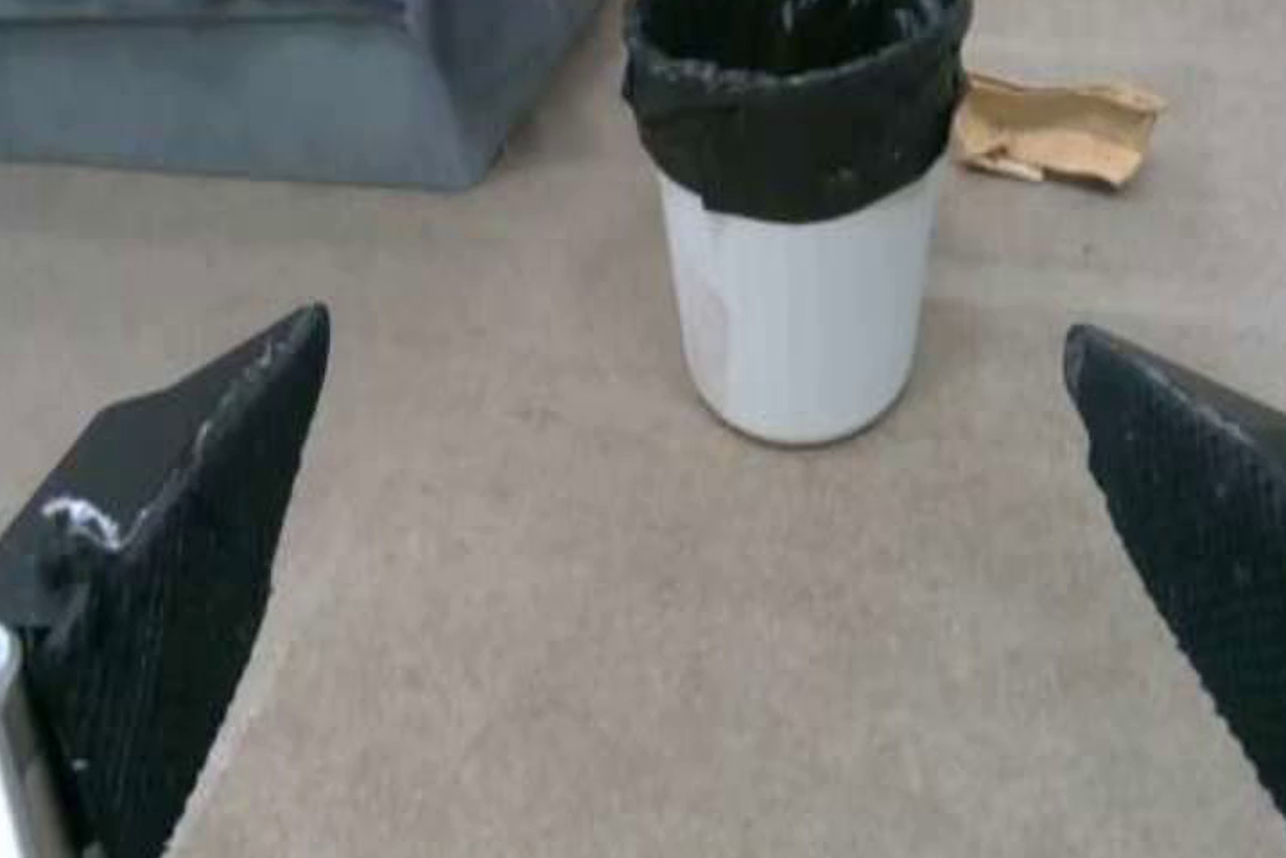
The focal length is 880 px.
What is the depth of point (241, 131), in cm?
113.7
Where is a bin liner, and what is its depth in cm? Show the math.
Pixel: (793, 83)
Edge pixels: (628, 101), (968, 27)
Size in the image = sqrt((968 - 628)**2 + (101 - 27)**2) = 348 px
Real size ~ 22.9 cm
Distance from the camera = focal length * real size / size in the image = 880 * 22.9 / 348 = 57.9 cm
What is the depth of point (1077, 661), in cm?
55.9
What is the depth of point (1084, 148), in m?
0.882
